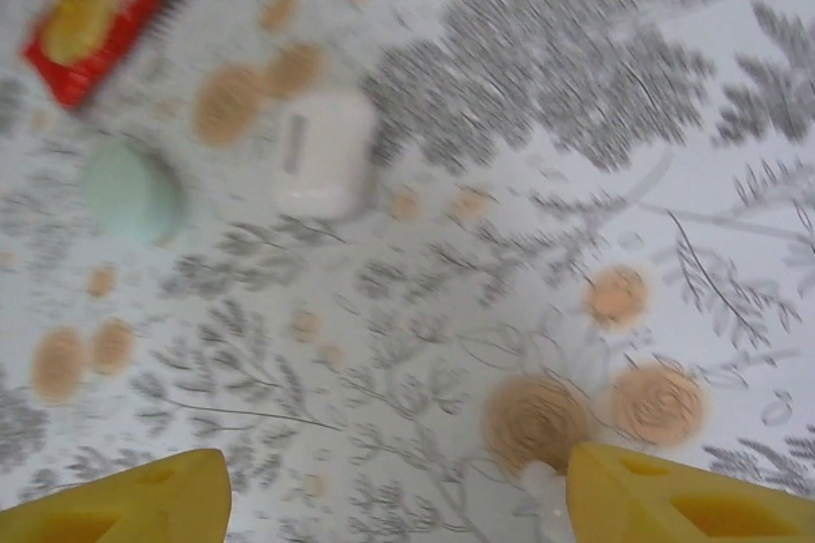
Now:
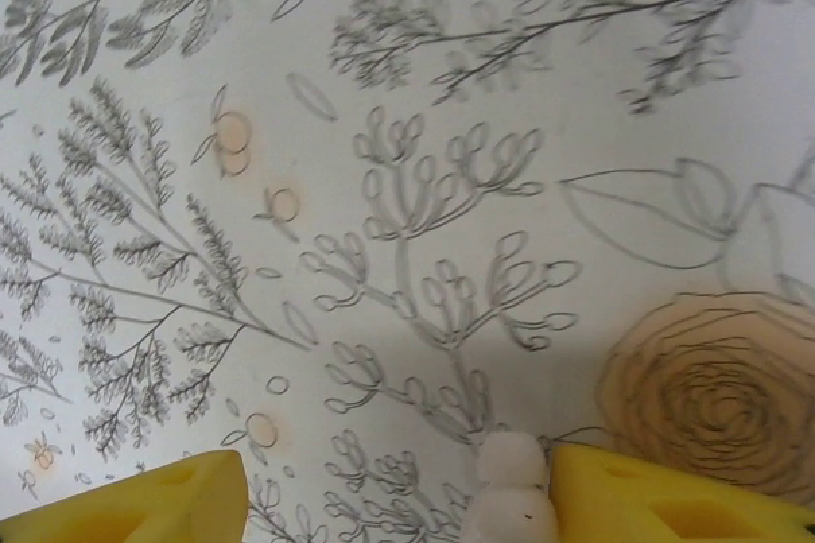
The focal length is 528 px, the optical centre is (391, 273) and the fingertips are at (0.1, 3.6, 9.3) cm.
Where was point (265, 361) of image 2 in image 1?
[315, 441]
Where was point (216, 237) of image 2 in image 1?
[291, 375]
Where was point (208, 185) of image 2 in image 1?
[289, 348]
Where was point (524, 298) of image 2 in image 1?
[447, 389]
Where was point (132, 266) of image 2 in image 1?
[236, 395]
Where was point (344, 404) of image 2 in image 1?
[360, 459]
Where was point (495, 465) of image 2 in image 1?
[440, 479]
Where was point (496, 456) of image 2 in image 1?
[440, 473]
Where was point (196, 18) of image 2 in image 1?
[289, 269]
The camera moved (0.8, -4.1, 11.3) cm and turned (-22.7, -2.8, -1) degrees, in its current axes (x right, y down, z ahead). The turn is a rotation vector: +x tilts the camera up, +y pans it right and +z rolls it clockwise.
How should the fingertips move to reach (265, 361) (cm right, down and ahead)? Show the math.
Same point in image 1: (315, 441)
Lens distortion: small
Without the rotation = (315, 441) rotated by (22.7, 2.8, 1) degrees = (343, 225)
Shift in y = 225 - 361 = -136 px
Pixels from centre = 225 - 273 = -48 px
Depth = (focal length * move down - pixels from centre * move ahead) / shift = (528 * (-4.1) - (-48) * 11.3) / (-136) = (-2164.8 - (-542.4)) / (-136) = -1622.4 / (-136) = 11.9 cm
Right of the camera = (x - centre x) * depth / focal length = (265 - 391) * 11.9 / 528 = -2.8 cm
Down from the camera = (y - centre y) * depth / focal length = (361 - 273) * 11.9 / 528 = 2.0 cm
From the fingertips = (right, down, depth) - fingertips = (-2.8, 2.0, 11.9) - (0.1, 3.6, 9.3) = (-2.9, -1.6, 2.6) cm
Is that point where the fingertips would close? no
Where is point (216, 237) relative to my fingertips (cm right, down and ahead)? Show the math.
Same point in image 1: (291, 375)
Lens distortion: small
Without the rotation = (291, 375) rotated by (22.7, 2.8, 1) degrees = (318, 161)
Shift in x = 318 - 216 = 102 px
Pixels from centre = 318 - 391 = -73 px
Depth = (focal length * move right - pixels from centre * move ahead) / shift = (528 * 0.8 - (-73) * 11.3) / 102 = (422.4 - (-824.9)) / 102 = 1247.3 / 102 = 12.2 cm
Right of the camera = (x - centre x) * depth / focal length = (216 - 391) * 12.2 / 528 = -4.0 cm
Down from the camera = (y - centre y) * depth / focal length = (237 - 273) * 12.2 / 528 = -0.8 cm
From the fingertips = (right, down, depth) - fingertips = (-4.0, -0.8, 12.2) - (0.1, 3.6, 9.3) = (-4.1, -4.4, 2.9) cm
Is that point where the fingertips would close? no
